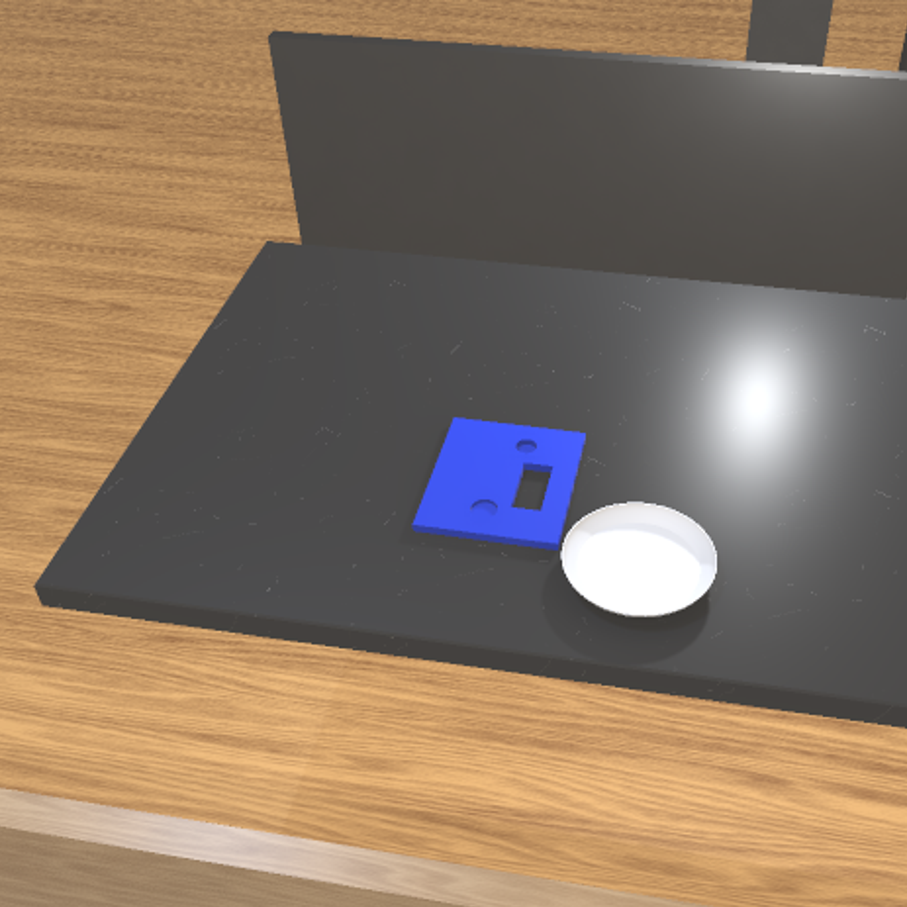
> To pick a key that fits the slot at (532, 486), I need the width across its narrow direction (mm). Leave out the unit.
28
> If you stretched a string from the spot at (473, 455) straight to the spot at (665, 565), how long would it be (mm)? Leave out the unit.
223
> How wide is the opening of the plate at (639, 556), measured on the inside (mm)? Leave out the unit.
132
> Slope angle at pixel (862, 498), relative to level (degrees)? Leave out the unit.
0
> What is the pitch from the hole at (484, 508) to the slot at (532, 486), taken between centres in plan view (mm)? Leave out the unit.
53
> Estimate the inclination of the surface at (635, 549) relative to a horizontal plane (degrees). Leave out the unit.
0
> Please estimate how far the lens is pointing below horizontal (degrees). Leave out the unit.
41
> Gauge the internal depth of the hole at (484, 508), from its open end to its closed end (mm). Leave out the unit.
4
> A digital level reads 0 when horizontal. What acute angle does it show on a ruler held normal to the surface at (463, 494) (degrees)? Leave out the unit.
89
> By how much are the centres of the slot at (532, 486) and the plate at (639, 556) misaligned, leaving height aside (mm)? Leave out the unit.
135
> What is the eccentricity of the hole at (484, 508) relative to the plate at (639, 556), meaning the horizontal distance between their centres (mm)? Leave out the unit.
153
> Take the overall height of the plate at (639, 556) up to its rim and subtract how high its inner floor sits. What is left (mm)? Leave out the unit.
12
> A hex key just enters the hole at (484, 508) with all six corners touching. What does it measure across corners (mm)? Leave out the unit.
25
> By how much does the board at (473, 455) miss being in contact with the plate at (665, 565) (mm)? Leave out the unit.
9
